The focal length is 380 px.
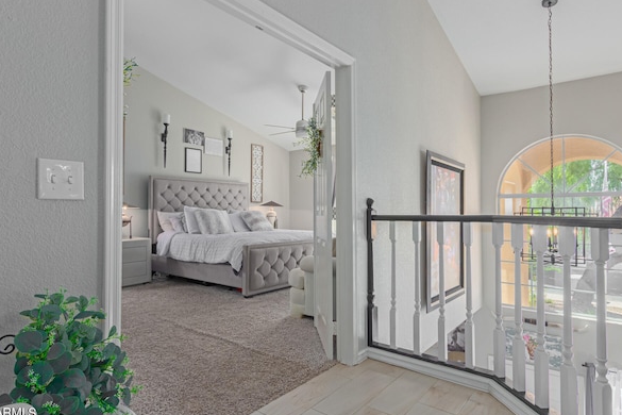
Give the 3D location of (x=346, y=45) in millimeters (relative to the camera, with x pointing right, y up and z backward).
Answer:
(229, 1064, -2500)

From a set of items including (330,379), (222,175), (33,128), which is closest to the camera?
(33,128)

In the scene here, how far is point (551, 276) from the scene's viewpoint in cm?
544

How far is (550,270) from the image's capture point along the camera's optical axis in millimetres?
5455

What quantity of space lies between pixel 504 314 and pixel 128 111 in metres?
6.15

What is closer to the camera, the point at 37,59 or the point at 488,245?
the point at 37,59

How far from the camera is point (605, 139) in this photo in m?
4.83

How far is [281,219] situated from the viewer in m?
7.79

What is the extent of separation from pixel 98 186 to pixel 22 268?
32cm

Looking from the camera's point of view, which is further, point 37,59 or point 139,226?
point 139,226

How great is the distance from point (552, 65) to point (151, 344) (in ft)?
17.5

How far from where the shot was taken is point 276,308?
3.93 meters

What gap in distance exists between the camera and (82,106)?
120cm

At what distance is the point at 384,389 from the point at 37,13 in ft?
7.42

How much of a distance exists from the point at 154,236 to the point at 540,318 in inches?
202

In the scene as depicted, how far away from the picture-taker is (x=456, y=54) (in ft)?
15.4

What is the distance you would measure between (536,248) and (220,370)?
1919mm

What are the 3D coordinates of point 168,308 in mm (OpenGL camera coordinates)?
(-1467, -1034, -3886)

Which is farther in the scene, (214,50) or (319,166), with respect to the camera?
(214,50)

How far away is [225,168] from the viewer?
6.73 meters

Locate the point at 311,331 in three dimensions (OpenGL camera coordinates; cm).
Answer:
(0, -103, -316)

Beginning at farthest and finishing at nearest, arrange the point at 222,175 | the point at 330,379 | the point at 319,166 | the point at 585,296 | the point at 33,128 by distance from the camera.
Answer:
1. the point at 222,175
2. the point at 585,296
3. the point at 319,166
4. the point at 330,379
5. the point at 33,128

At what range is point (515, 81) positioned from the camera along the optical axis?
17.2ft
